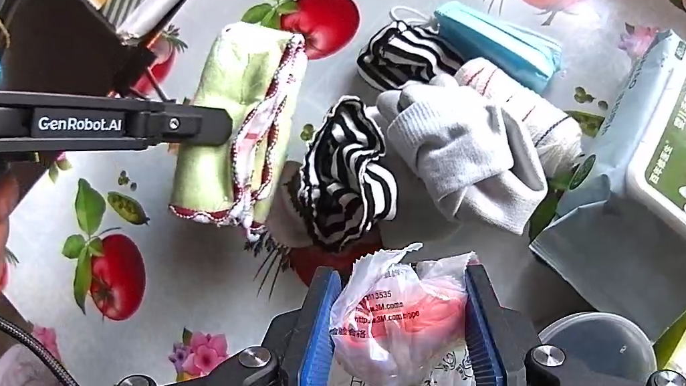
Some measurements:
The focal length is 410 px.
Seen from the wrist camera, is moving the white cloth at <473, 156> toward the green cleaning cloth at <254, 68> a move to the right or to the left? Left.
Is the white cloth at <473, 156> narrow enough to grasp if the fingers open to 0.075 m? (Y/N) Y.
In image coordinates, must the green cleaning cloth at <254, 68> move up or down to reach the white cloth at <473, 156>? Down.
